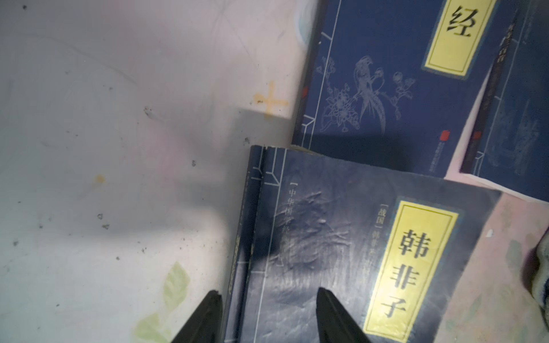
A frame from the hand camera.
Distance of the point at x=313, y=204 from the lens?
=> 11.0 cm.
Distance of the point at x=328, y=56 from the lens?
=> 12.8 cm.
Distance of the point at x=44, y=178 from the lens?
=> 10.5 cm.
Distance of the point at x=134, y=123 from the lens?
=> 11.3 cm.
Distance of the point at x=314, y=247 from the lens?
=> 11.4 cm.
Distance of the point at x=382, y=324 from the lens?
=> 12.2 cm.
